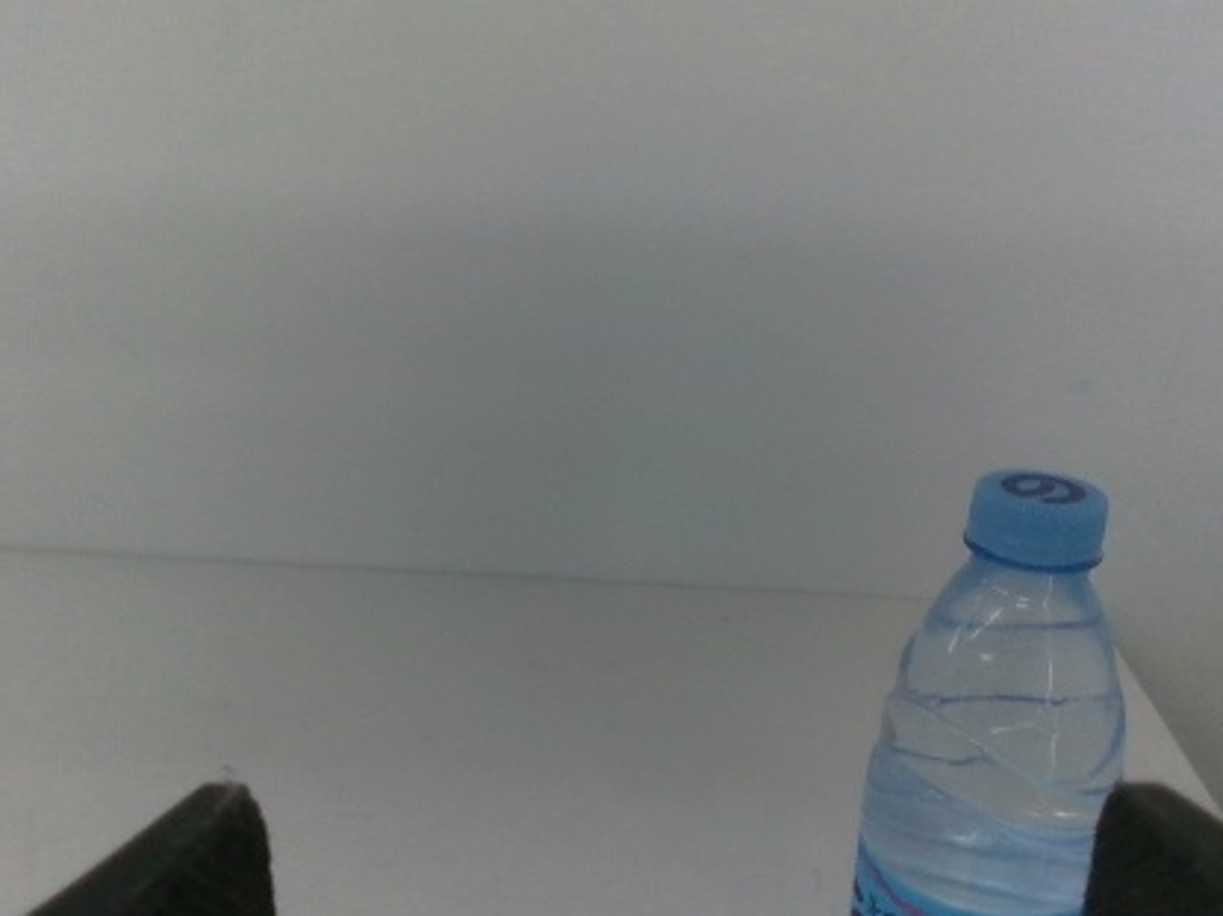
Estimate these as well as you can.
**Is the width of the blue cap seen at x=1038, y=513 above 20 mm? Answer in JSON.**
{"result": true}

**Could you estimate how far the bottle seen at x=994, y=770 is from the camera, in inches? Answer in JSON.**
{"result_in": 12.8}

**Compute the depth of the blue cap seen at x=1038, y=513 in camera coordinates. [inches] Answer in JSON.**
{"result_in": 12.2}

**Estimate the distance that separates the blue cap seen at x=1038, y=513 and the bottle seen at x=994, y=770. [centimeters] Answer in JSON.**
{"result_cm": 6.5}

